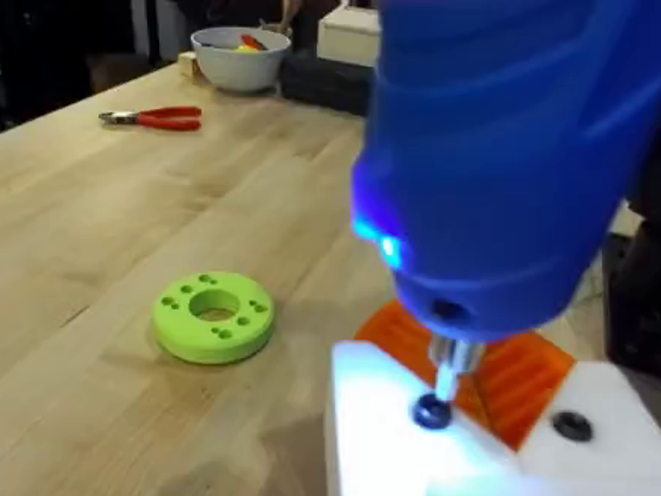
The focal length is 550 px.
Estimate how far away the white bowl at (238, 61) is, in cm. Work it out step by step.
True size ≈ 12.6 cm
Edges: (196, 57), (281, 62)
Size in the image = √((281 − 196)² + (62 − 57)²) = 85 px
Depth = focal length × true size / size in the image = 550 × 12.6 / 85 = 81.5 cm
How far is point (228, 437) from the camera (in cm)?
34.1
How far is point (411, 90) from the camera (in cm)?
9.7
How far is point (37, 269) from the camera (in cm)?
46.5
